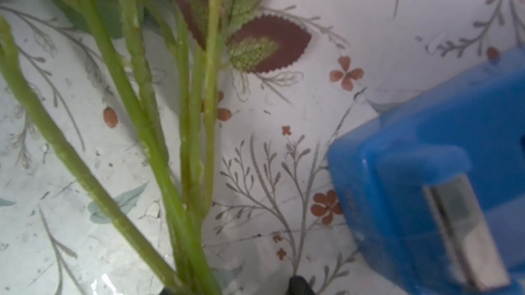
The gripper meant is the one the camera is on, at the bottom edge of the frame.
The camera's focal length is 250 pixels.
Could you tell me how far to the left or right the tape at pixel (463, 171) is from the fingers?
0.051 m to the right

